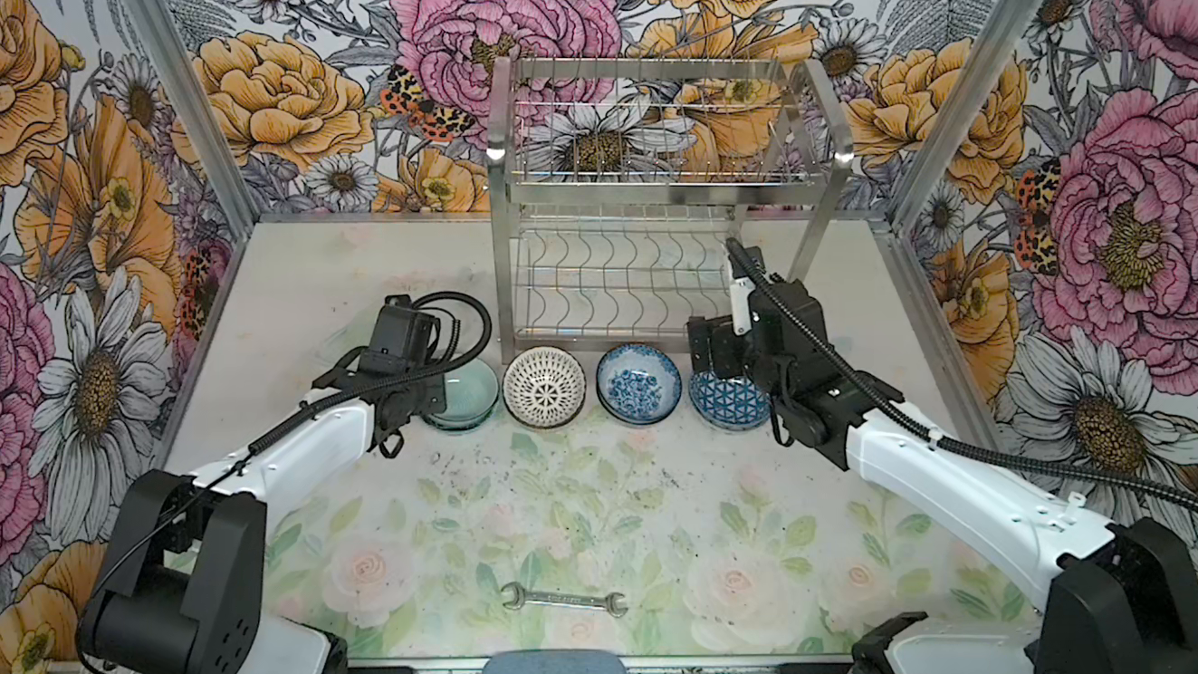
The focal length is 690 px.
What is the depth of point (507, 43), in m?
1.01
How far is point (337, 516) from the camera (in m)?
0.89
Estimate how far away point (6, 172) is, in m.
0.71
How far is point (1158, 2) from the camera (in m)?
0.76
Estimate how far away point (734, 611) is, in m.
0.82
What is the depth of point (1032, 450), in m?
0.96
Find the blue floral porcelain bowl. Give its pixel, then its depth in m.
(639, 383), 0.980 m
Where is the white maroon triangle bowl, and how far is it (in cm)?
(544, 388), 97.4 cm
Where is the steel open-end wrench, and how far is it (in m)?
(519, 595), 0.821 m
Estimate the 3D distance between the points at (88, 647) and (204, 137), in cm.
82.7
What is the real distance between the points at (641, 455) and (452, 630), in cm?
32.7
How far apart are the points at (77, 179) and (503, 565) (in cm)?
69.2
